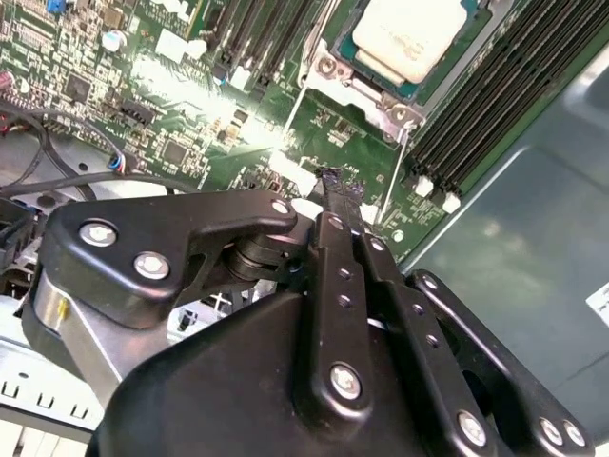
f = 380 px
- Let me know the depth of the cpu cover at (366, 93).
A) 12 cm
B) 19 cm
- B) 19 cm
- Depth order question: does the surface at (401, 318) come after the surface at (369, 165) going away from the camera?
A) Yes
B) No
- B) No
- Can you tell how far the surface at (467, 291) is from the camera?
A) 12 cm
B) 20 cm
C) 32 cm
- B) 20 cm
